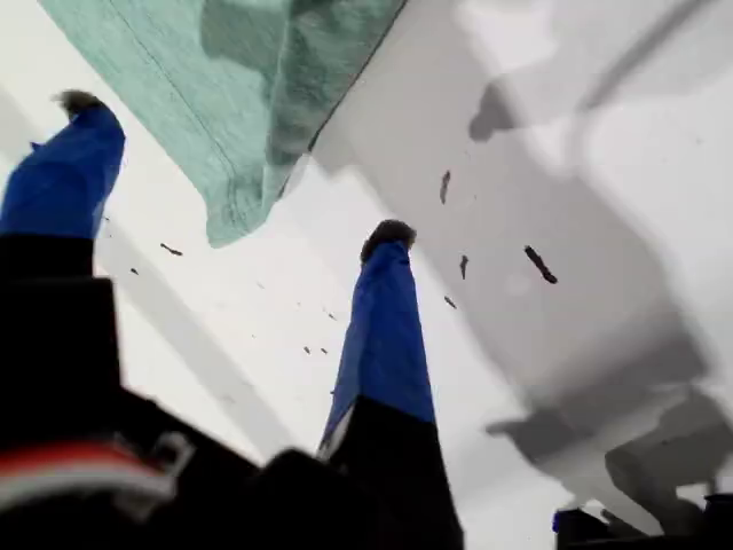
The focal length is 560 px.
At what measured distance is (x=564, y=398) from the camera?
0.20 metres

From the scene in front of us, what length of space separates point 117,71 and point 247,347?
0.12 m

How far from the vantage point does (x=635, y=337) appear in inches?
6.97

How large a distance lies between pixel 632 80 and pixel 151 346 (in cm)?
23.9

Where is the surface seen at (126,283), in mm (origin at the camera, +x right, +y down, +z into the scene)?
(-109, 4, 262)

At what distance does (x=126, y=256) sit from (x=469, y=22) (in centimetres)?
17.9

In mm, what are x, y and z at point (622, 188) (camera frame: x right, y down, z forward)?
(70, -23, 153)

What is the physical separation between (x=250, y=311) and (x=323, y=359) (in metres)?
0.04

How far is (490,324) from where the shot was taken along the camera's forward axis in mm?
195

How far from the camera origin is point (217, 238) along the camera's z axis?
22.0 cm

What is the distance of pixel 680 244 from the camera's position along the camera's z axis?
0.510ft

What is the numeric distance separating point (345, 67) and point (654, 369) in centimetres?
13.4

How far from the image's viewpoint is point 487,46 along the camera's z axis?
0.474 ft

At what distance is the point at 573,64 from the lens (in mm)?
140

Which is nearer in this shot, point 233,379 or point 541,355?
point 541,355

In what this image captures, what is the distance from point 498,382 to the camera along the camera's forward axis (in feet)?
0.68

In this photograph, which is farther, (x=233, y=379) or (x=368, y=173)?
(x=233, y=379)

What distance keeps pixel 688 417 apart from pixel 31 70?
0.27 meters

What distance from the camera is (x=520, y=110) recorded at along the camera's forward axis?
0.15 metres

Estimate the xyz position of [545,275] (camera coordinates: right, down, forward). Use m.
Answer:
(0.057, 0.000, 0.176)
